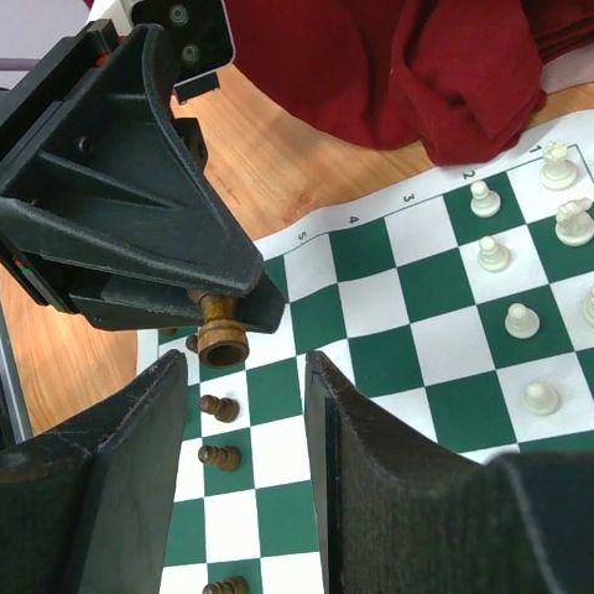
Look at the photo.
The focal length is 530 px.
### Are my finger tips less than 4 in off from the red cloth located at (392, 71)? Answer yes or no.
no

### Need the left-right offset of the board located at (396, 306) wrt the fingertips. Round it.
right 3 in

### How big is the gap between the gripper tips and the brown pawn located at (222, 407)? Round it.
8 in

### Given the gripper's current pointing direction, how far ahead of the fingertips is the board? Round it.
4 in

